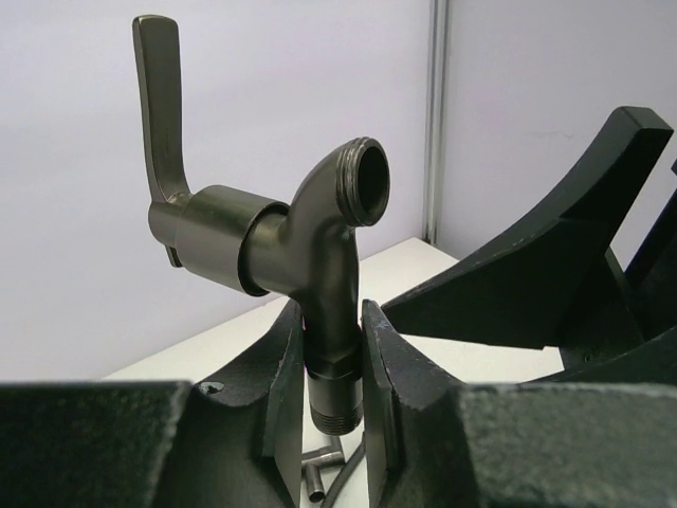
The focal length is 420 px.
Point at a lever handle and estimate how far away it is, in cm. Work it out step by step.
Pixel: (156, 32)
Endpoints: (141, 114), (180, 111)
Apparent span = √((180 − 141)² + (114 − 111)²) = 39 px
Physical span ≈ 1.1 cm
Depth = focal length × physical span ÷ apparent span = 420 × 1.1 ÷ 39 = 11.8 cm
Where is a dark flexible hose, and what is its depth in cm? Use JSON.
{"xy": [346, 471], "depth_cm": 50.9}
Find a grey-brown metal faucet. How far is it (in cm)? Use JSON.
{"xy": [243, 240], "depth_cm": 11.2}
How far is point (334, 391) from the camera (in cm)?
13.0
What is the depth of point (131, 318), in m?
0.672
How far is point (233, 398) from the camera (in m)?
0.068
